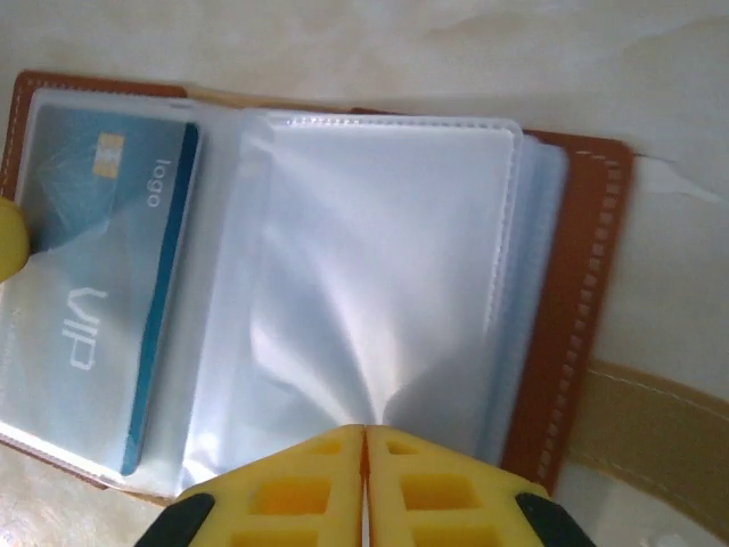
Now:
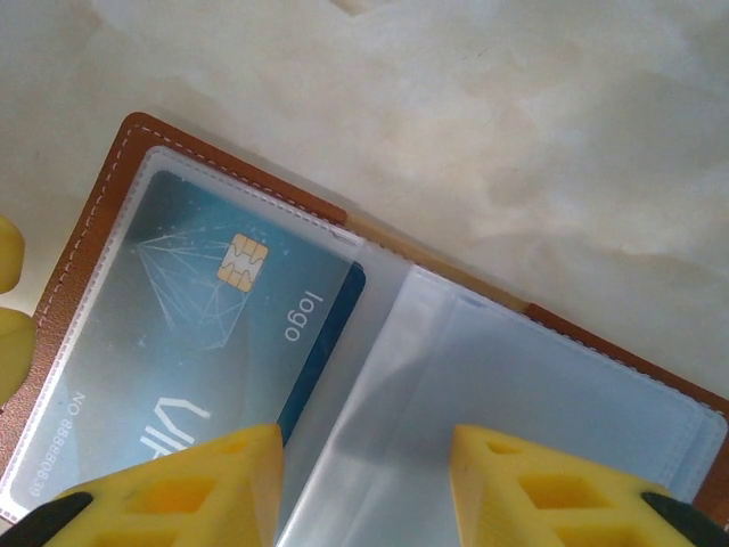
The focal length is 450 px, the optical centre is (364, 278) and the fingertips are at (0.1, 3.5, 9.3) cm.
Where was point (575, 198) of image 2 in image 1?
out of view
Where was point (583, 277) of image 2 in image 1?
[407, 67]
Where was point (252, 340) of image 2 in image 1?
[125, 217]
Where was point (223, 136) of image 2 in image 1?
[89, 67]
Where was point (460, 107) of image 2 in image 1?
out of view
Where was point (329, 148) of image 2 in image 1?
[165, 42]
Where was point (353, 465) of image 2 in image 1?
[232, 313]
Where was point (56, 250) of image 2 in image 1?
out of view
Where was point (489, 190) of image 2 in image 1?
[305, 23]
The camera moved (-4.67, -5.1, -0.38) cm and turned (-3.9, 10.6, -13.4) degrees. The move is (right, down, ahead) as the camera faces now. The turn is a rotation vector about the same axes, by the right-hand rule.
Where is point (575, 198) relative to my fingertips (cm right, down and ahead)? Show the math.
Same point in image 1: out of view, so can't triangulate
Depth: about 9.9 cm
Right of the camera = (x - centre x) * depth / focal length = (575 - 364) * 9.9 / 450 = 4.6 cm
Down from the camera = (y - centre y) * depth / focal length = (198 - 278) * 9.9 / 450 = -1.8 cm
Offset = (right, down, depth) - fingertips = (4.6, -1.8, 9.9) - (0.1, 3.5, 9.3) = (4.5, -5.3, 0.6) cm
Between the fingers? no
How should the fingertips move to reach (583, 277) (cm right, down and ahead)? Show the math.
Same point in image 1: (407, 67)
Lens distortion: small
With the camera's turn undone = (407, 67) rotated by (3.9, -10.6, 13.4) degrees = (377, 38)
Shift in y = 38 - 277 = -239 px
Pixels from centre = 38 - 278 = -240 px
Depth = (focal length * move down - pixels from centre * move ahead) / shift = (450 * (-5.1) - (-240) * (-0.38)) / (-239) = (-2295 - 91.2) / (-239) = -2386.2 / (-239) = 10.0 cm
Right of the camera = (x - centre x) * depth / focal length = (583 - 364) * 10.0 / 450 = 4.9 cm
Down from the camera = (y - centre y) * depth / focal length = (277 - 278) * 10.0 / 450 = 0.0 cm
Offset = (right, down, depth) - fingertips = (4.9, 0.0, 10.0) - (0.1, 3.5, 9.3) = (4.8, -3.5, 0.7) cm
Between the fingers? no
